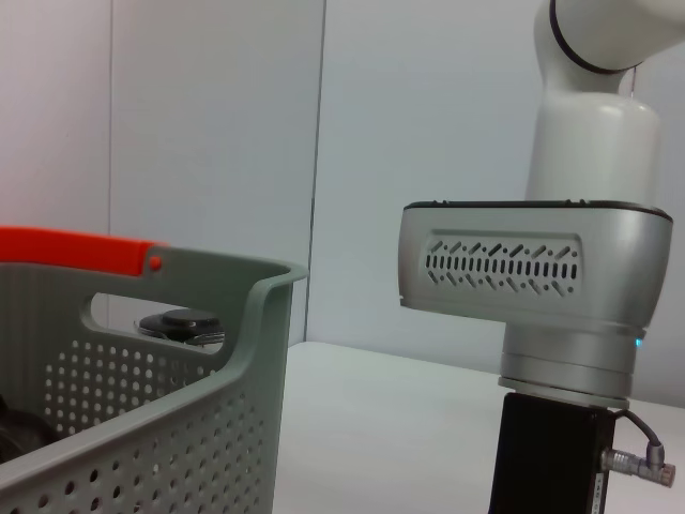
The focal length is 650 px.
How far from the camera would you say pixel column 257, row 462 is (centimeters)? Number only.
33
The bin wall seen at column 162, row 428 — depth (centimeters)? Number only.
25
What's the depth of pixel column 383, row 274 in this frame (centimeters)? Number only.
88
